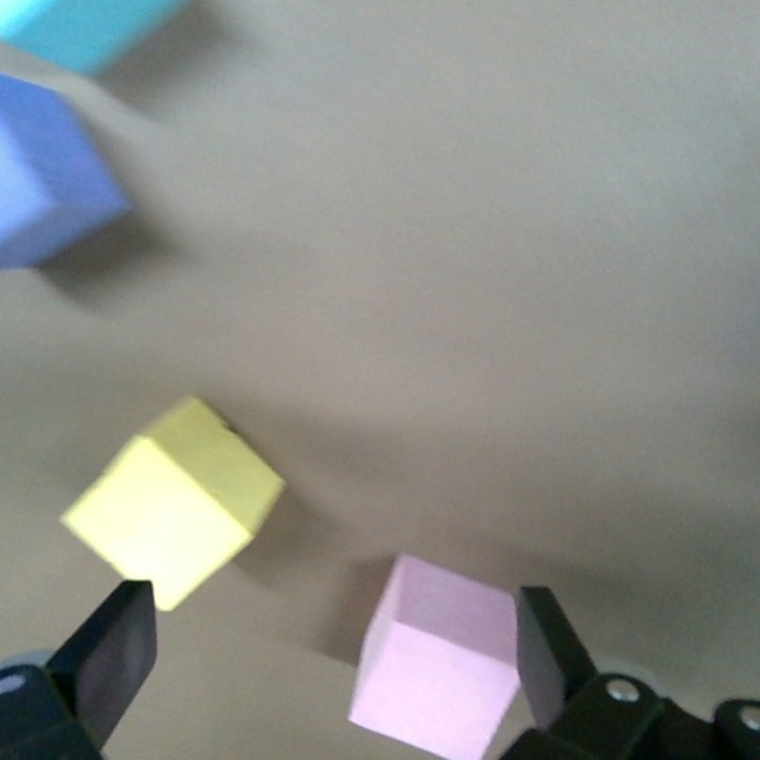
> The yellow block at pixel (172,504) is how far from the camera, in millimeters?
Looks like 258 mm.
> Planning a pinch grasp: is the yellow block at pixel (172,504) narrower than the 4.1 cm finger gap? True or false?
False.
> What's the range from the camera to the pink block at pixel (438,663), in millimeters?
I'd estimate 261 mm.
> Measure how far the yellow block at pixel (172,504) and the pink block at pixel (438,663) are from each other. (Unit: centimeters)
Straight line: 13.1 cm.
